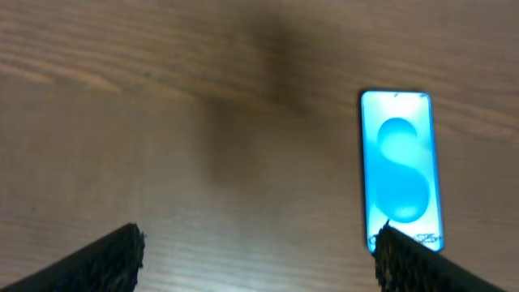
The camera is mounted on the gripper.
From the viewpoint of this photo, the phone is 10 in away.
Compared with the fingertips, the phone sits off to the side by 5 in to the right.
